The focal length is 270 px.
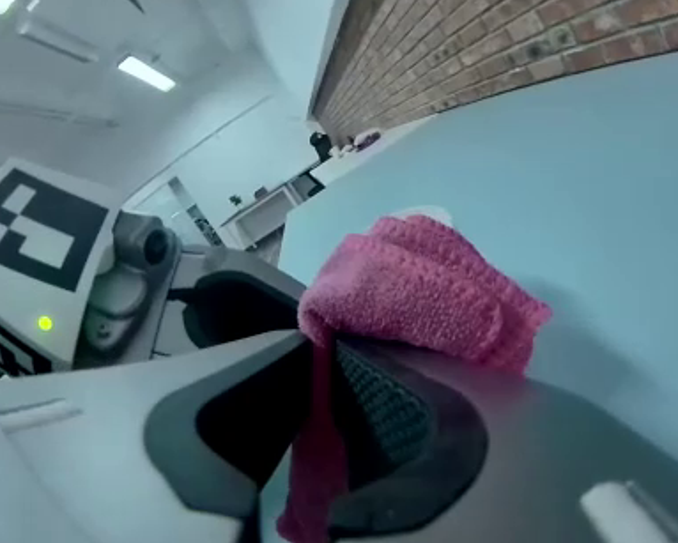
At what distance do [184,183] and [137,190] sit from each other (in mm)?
962

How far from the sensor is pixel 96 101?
236.6 centimetres

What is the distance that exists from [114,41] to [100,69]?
500mm

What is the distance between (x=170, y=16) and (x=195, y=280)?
12.132ft

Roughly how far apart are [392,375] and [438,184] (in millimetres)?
400

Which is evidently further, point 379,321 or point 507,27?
point 507,27

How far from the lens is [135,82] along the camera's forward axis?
253.6 cm

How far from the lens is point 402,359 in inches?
3.59

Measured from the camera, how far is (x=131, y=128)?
138.47 inches

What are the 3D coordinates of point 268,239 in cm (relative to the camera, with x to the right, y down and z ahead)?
(-122.3, -52.3, 452.0)

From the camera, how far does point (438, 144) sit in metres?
0.599

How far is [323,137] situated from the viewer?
3412 mm

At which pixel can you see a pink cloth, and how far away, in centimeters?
(427, 282), 9.7 centimeters

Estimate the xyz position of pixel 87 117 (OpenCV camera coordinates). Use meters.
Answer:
(-3.678, -1.978, 2.501)

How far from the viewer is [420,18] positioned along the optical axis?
628 millimetres

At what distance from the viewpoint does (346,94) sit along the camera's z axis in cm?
184.2

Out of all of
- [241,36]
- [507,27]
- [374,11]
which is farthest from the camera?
[241,36]

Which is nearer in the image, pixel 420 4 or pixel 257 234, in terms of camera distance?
pixel 420 4
